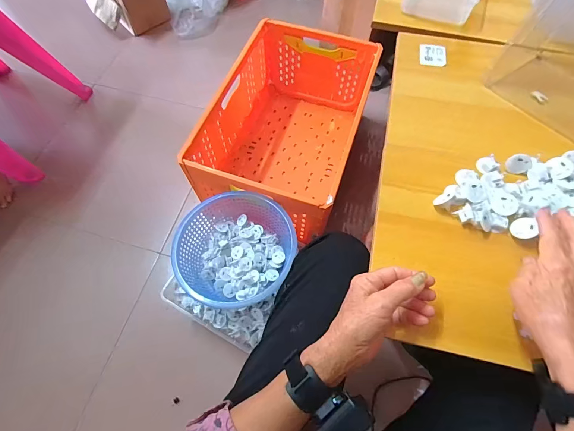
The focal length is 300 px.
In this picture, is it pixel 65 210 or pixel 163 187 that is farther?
pixel 163 187

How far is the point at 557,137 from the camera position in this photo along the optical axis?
19.53 inches

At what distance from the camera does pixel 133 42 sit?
4.373 feet

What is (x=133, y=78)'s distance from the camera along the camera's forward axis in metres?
1.29

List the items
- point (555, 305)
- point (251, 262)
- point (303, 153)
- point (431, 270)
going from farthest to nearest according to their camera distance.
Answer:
point (303, 153)
point (251, 262)
point (431, 270)
point (555, 305)

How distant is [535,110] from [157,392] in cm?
118.5

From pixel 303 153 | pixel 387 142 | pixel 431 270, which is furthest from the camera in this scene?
pixel 303 153

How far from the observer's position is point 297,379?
31.3 cm

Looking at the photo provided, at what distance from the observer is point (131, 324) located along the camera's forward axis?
2.839 feet

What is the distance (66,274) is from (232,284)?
693mm

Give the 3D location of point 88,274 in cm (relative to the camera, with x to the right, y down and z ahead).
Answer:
(-73.2, 21.7, 109.2)

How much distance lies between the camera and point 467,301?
15.07 inches

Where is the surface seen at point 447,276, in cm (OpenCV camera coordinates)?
(21.6, 8.2, 39.8)

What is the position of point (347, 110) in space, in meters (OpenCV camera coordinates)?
(0.234, -0.404, 1.148)

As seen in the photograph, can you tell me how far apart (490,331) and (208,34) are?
1525mm

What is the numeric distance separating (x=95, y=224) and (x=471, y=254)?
1.14 meters

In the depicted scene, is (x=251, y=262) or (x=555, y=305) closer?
(x=555, y=305)

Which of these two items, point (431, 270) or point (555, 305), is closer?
point (555, 305)

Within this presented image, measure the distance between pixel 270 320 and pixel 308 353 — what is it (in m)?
0.17

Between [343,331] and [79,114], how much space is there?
136.5cm

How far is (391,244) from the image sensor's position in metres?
0.42

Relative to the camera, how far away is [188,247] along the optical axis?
0.71 metres

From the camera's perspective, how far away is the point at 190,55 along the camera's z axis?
4.408 ft
